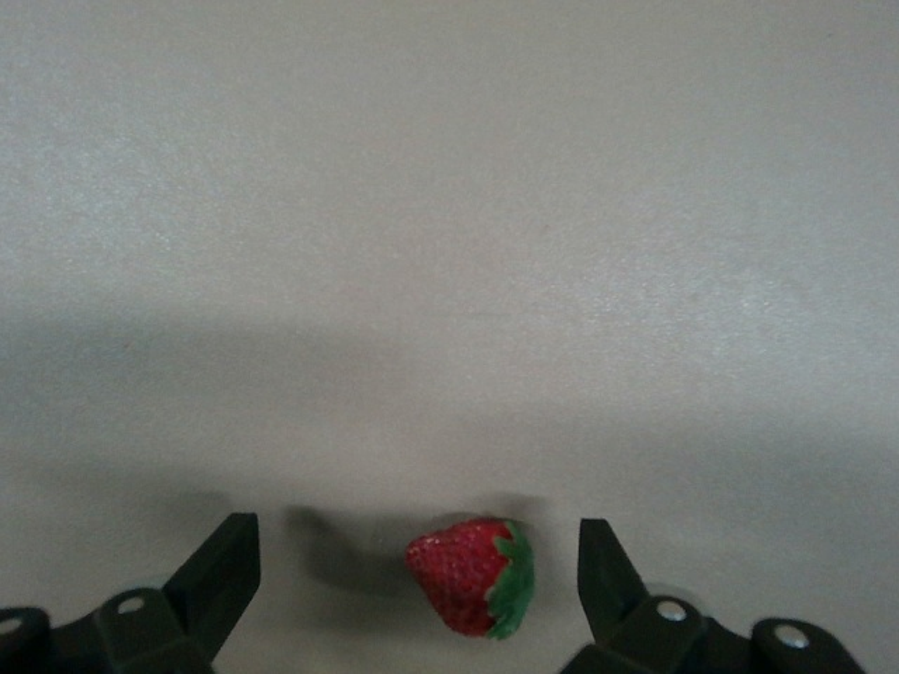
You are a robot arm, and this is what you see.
(1) hmm, the strawberry... left of my hand or right? Reply in plain English.
Solution: For the strawberry, it's right.
(2) Quick one: depth of the strawberry? Reply in plain English.
Solution: Somewhere near 147 mm.
